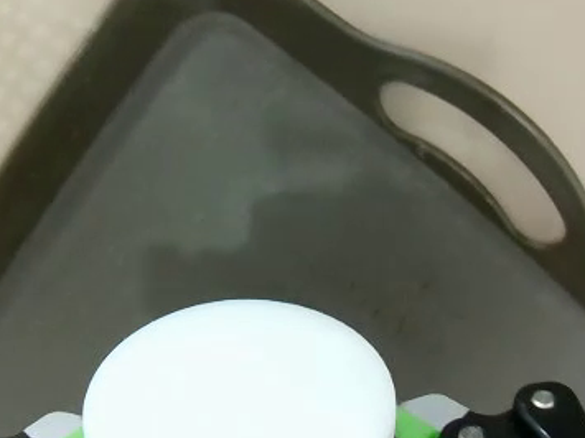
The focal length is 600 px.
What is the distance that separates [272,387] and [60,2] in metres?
0.22

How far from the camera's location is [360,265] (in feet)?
0.78

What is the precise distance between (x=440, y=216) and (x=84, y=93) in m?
0.15

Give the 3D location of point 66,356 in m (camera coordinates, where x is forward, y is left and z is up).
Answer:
(0.258, 0.104, -0.064)

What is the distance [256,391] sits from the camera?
0.338 ft

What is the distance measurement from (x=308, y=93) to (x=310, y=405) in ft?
0.52

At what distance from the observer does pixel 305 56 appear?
228 millimetres

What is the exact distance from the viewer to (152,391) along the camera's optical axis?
0.10 meters

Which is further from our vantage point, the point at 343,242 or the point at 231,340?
the point at 343,242

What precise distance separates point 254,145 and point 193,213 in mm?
38

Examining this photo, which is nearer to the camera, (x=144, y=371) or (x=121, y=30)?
(x=144, y=371)

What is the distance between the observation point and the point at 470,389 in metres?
0.23

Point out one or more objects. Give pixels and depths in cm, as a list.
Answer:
- tray (369, 234): 23.6 cm

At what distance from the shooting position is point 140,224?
0.816 feet

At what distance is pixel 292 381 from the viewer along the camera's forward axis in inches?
4.12

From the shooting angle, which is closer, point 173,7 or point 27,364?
point 173,7

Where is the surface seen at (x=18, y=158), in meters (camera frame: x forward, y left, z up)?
(0.225, 0.111, 0.025)

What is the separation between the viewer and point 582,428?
0.10 metres
